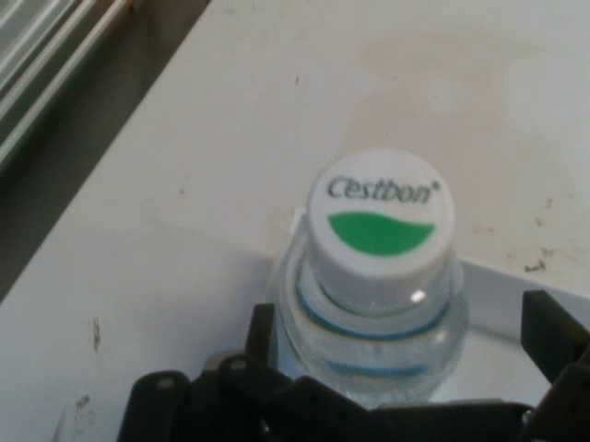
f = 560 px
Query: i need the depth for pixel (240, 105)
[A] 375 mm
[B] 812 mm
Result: A
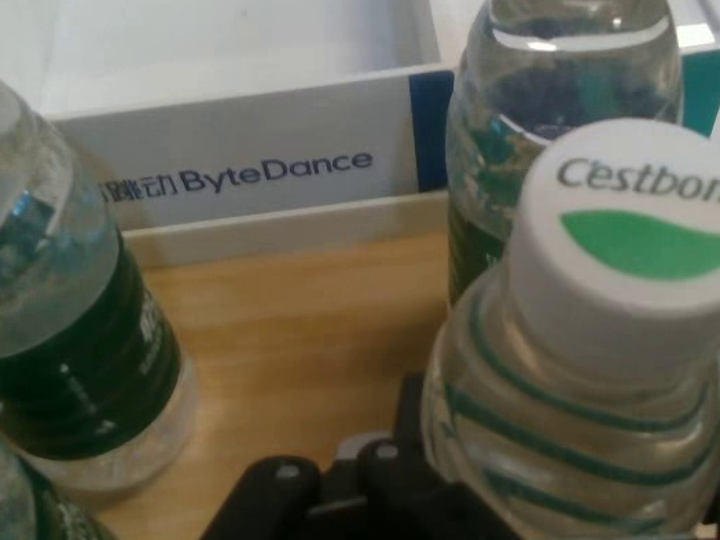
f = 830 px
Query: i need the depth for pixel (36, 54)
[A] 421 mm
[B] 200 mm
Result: A
